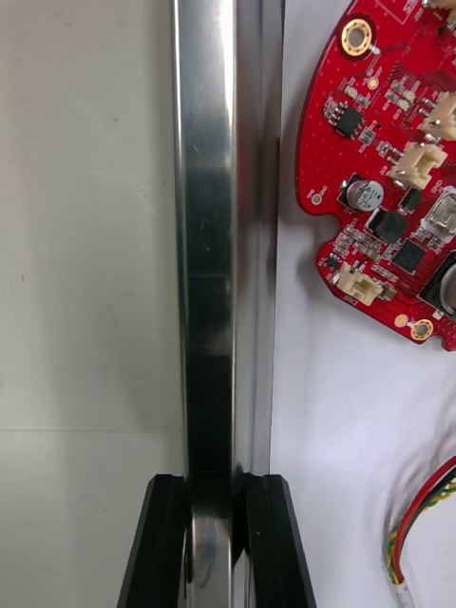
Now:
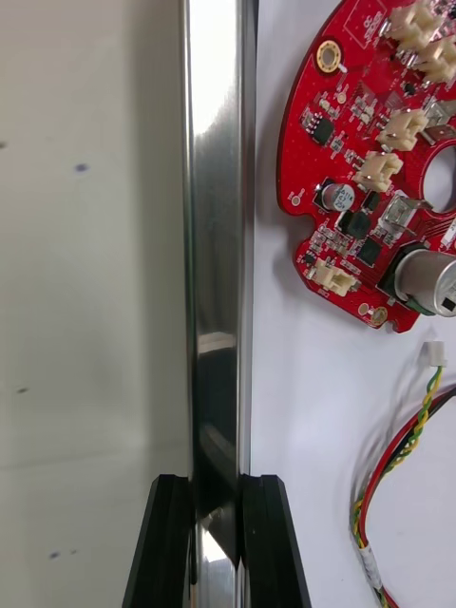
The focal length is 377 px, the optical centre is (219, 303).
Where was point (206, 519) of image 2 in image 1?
moved
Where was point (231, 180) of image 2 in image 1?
moved
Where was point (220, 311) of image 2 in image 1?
moved
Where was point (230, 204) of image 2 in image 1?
moved
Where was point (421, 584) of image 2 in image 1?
out of view
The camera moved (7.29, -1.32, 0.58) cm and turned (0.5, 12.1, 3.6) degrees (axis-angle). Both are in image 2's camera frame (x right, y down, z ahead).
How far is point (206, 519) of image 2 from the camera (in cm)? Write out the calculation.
In image 1: it moved, so can't triangulate
Depth ≈ 8.5 cm
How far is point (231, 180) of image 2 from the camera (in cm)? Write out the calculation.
In image 1: it moved, so can't triangulate
Depth ≈ 6.8 cm
